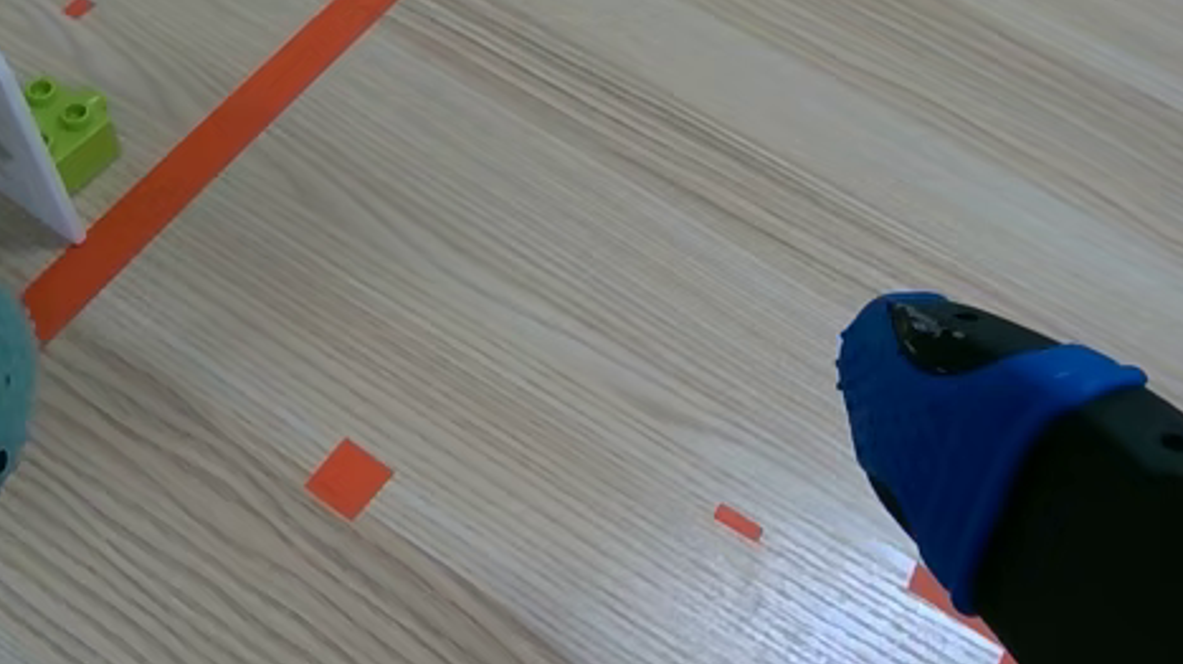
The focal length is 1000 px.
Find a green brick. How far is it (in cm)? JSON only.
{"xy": [74, 122], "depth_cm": 32.6}
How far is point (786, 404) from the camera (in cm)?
32.9
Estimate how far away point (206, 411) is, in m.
0.31
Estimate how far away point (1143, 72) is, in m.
0.41
